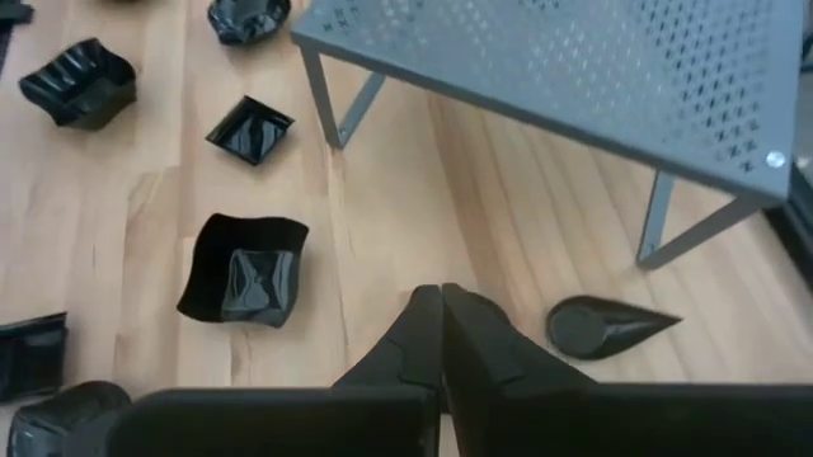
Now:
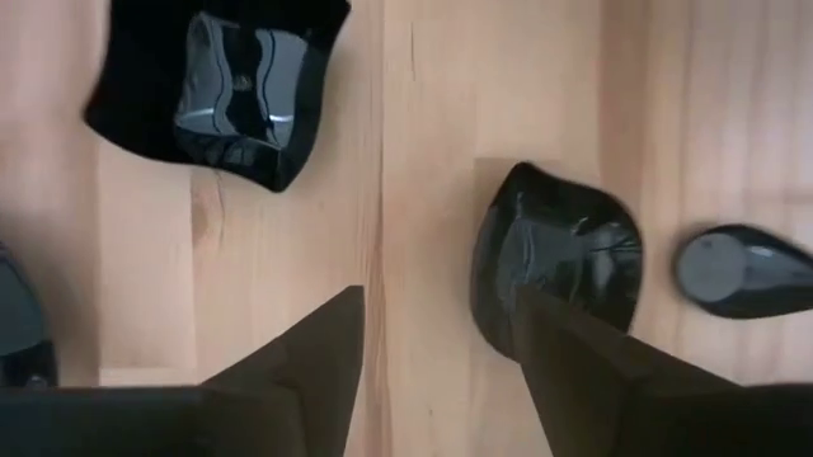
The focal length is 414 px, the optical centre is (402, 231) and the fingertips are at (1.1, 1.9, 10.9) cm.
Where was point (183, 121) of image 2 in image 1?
[227, 306]
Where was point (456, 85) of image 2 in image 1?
[381, 255]
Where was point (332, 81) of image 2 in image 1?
[307, 268]
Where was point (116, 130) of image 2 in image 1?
[193, 311]
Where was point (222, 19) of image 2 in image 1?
[249, 250]
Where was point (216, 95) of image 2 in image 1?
[246, 290]
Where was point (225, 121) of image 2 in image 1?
[251, 301]
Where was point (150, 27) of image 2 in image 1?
[211, 262]
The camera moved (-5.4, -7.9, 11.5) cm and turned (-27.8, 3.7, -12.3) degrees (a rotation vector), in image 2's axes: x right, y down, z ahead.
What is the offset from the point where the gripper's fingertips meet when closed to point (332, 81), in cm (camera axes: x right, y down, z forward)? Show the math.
Same point in image 1: (307, 268)
Lens distortion: small
With the camera's turn undone = (307, 268) rotated by (27.8, -3.7, 12.3) degrees = (285, 30)
Shift in y = 30 - 81 = -51 px
Pixels from centre = 30 - 231 = -201 px
Depth = (focal length × move down - pixels from centre × move ahead) / shift = (414 × (-7.9) - (-201) × 11.5) / (-51) = (-3270.6 - (-2311.5)) / (-51) = -959.1 / (-51) = 18.8 cm
Right of the camera = (x - centre x) × depth / focal length = (332 - 402) × 18.8 / 414 = -3.2 cm
Down from the camera = (y - centre y) × depth / focal length = (81 - 231) × 18.8 / 414 = -6.8 cm
Offset = (right, down, depth) - fingertips = (-3.2, -6.8, 18.8) - (1.1, 1.9, 10.9) = (-4.3, -8.7, 7.9) cm
Would closing now pinch that exact spot? no
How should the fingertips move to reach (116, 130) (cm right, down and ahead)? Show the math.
Same point in image 1: (193, 311)
Lens distortion: small
With the camera's turn undone = (193, 311) rotated by (27.8, -3.7, 12.3) degrees = (155, 51)
Shift in y = 51 - 130 = -79 px
Pixels from centre = 51 - 231 = -180 px
Depth = (focal length × move down - pixels from centre × move ahead) / shift = (414 × (-7.9) - (-180) × 11.5) / (-79) = (-3270.6 - (-2070)) / (-79) = -1200.6 / (-79) = 15.2 cm
Right of the camera = (x - centre x) × depth / focal length = (116 - 402) × 15.2 / 414 = -10.5 cm
Down from the camera = (y - centre y) × depth / focal length = (130 - 231) × 15.2 / 414 = -3.7 cm
Offset = (right, down, depth) - fingertips = (-10.5, -3.7, 15.2) - (1.1, 1.9, 10.9) = (-11.6, -5.6, 4.3) cm
Would closing now pinch that exact spot? no
